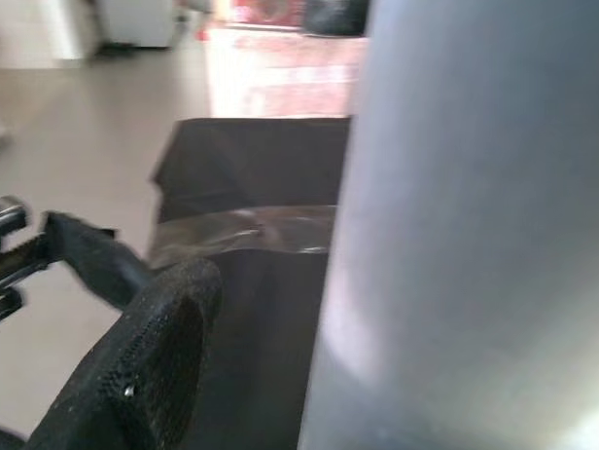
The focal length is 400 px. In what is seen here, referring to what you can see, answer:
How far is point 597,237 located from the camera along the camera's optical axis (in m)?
0.041

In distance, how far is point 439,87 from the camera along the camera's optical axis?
0.046m

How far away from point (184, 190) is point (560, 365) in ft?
1.135

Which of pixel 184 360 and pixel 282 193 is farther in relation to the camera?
pixel 282 193

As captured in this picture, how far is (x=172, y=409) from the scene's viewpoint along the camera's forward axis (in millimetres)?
69

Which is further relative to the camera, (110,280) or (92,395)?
(110,280)

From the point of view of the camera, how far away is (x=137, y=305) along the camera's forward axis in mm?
75

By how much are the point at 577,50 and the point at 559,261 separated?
0.022 m

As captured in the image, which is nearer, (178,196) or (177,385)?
(177,385)

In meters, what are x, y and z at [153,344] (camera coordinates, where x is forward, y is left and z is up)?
(0.067, 0.025, -0.020)

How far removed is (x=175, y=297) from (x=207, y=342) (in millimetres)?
13

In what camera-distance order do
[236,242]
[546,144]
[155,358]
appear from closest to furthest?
[546,144] < [155,358] < [236,242]

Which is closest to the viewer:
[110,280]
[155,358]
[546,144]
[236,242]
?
[546,144]

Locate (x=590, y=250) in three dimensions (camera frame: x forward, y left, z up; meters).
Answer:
(0.042, -0.031, -0.003)

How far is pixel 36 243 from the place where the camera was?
154 mm

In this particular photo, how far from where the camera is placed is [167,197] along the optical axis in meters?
0.352

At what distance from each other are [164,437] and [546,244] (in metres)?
0.064

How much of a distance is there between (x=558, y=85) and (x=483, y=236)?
1.8 cm

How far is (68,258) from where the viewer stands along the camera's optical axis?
0.145 meters

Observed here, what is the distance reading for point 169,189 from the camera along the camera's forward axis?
362mm

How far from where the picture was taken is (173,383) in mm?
70

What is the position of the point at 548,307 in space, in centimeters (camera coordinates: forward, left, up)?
(4.7, -3.0, -1.0)
